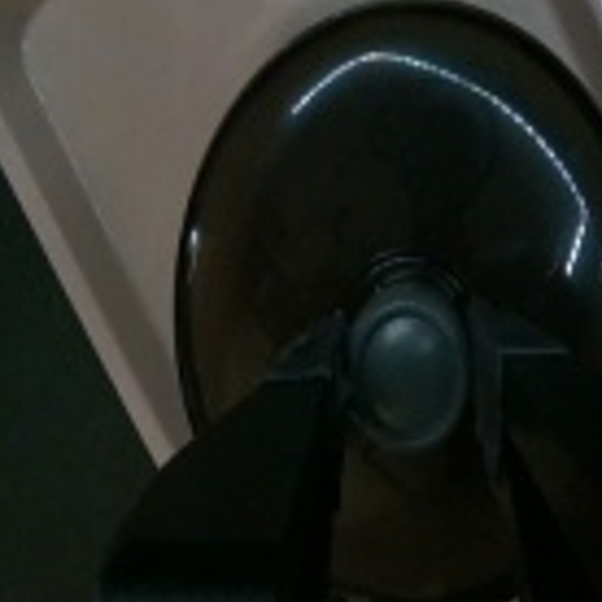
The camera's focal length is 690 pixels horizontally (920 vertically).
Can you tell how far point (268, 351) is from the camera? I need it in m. 0.154 metres.
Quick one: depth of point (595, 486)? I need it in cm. 7.8 centimetres.
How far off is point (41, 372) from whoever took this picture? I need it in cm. 22.0 centimetres.
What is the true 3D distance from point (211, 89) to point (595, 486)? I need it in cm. 14.1 centimetres.
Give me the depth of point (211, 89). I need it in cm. 19.1 centimetres.
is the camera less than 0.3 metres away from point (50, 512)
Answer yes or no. Yes.
